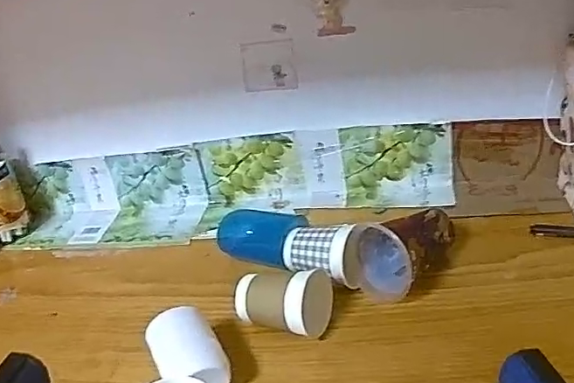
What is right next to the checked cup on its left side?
A blue cup lying on its side is next to it.
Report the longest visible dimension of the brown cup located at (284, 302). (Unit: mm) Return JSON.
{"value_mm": 103}
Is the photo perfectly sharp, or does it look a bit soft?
It looks a bit soft, with little fine detail.
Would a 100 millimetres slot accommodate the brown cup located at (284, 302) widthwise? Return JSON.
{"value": true}
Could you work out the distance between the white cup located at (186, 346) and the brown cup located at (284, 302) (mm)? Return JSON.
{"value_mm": 104}
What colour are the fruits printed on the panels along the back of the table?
The printed fruits are green.
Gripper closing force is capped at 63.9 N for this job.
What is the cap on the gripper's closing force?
63.9 N
